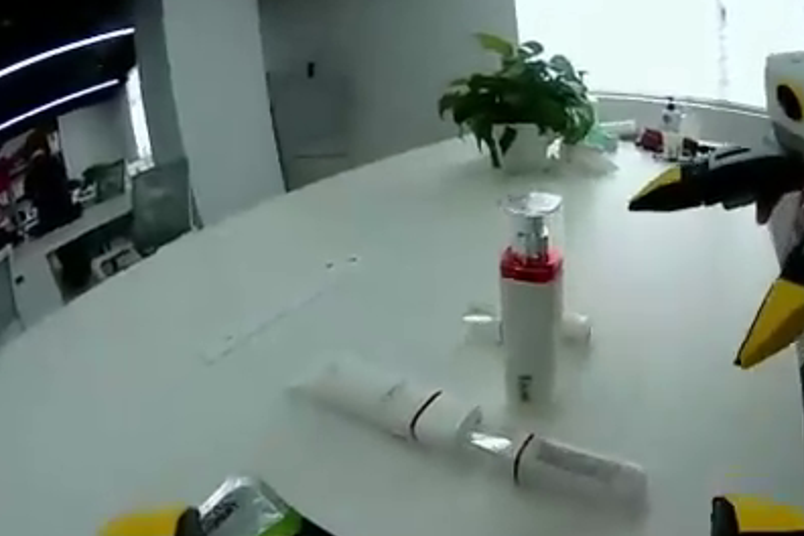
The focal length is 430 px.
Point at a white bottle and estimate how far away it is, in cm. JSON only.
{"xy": [532, 260], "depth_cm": 26.4}
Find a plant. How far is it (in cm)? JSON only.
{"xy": [541, 92], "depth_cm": 90.1}
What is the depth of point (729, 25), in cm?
154.3
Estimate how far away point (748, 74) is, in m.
1.63
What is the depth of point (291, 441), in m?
0.32
